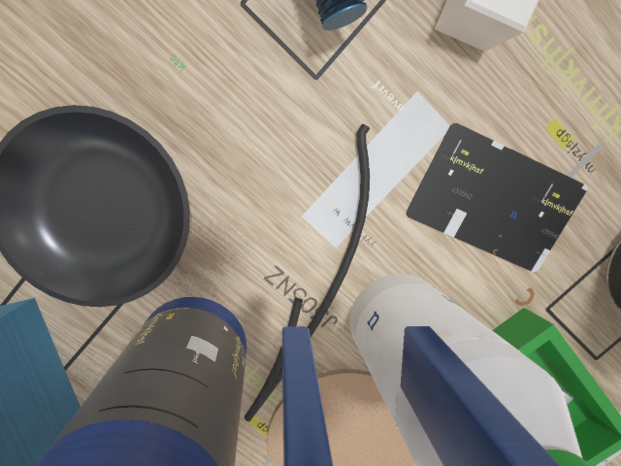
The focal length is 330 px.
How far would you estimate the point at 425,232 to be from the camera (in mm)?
194

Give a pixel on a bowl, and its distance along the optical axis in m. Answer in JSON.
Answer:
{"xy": [86, 206], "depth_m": 0.162}

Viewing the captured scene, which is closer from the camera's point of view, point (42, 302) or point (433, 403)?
point (433, 403)

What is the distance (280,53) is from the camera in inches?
6.47

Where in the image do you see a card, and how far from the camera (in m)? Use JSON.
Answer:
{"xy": [495, 198], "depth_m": 0.195}

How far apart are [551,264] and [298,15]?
7.67 inches

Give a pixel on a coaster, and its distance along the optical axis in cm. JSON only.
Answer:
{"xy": [350, 423], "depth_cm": 21.0}

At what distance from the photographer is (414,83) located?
0.177 metres

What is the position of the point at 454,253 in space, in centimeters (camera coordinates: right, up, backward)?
(8.0, -1.2, -19.9)

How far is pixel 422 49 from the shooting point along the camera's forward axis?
17.4 centimetres

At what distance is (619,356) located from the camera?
22.8 cm

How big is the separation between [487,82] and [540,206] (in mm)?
74

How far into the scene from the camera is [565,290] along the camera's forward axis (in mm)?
214

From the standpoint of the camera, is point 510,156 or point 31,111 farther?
point 510,156

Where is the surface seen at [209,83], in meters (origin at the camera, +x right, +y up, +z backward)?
(-0.052, 0.075, -0.162)

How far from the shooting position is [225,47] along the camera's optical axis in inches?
6.30

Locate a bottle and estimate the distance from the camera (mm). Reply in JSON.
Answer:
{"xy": [473, 346], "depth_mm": 124}

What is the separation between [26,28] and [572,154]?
28.6 cm

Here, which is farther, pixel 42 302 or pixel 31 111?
pixel 42 302

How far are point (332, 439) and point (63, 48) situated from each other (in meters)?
0.263

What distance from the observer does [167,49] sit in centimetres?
15.6
